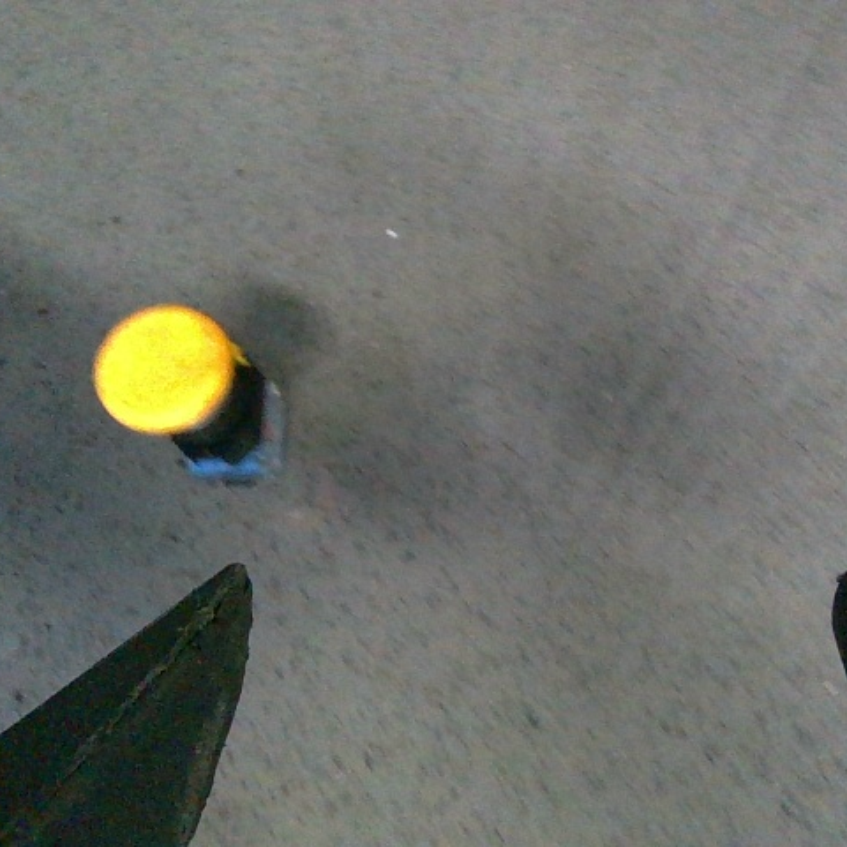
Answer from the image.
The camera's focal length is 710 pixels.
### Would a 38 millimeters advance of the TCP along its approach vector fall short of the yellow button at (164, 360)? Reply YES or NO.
YES

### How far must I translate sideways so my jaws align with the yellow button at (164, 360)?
92 millimeters to the left

